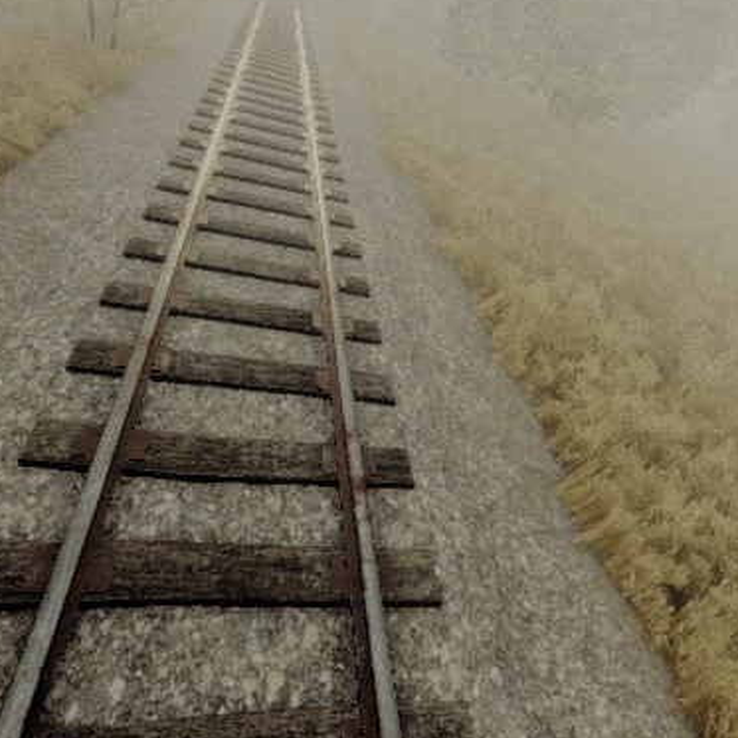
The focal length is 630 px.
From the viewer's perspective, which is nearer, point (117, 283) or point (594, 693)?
point (594, 693)

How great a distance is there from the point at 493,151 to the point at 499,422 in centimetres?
1297

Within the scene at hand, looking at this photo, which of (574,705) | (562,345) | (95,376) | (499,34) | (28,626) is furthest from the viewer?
(499,34)

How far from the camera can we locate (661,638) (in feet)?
14.4

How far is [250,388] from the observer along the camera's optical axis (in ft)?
17.3

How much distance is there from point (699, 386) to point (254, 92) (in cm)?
1114

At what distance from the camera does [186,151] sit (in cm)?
974

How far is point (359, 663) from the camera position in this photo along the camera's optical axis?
11.3 ft

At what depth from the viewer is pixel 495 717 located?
135 inches

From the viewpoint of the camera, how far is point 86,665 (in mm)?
3294

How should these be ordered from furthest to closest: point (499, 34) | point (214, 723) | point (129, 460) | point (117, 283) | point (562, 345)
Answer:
point (499, 34) → point (562, 345) → point (117, 283) → point (129, 460) → point (214, 723)

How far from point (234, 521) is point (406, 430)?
5.46 ft

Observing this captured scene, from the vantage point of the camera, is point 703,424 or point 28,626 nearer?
point 28,626

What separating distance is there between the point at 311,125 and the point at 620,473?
8.97 meters

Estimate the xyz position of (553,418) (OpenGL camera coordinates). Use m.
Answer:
(2.05, -0.53, -6.78)

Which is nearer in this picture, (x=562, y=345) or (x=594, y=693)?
(x=594, y=693)

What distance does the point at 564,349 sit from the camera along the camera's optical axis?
24.8 ft

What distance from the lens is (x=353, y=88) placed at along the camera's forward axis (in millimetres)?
18714

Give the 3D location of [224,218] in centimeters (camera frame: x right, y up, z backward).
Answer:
(-168, 184, -789)

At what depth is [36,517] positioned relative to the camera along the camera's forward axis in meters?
3.93

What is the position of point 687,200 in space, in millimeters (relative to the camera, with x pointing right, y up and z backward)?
(10741, 5677, -19701)

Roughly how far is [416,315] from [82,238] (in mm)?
3584

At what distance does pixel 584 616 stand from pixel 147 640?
2.71 metres
